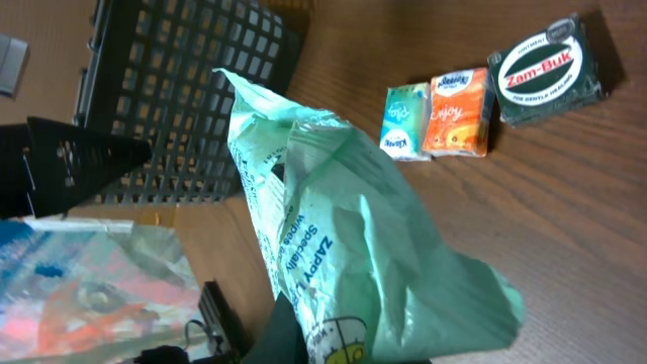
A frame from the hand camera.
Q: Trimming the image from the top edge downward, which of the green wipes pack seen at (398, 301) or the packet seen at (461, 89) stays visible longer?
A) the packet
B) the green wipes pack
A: B
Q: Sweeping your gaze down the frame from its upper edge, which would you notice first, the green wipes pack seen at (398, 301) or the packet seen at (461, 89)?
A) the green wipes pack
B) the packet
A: B
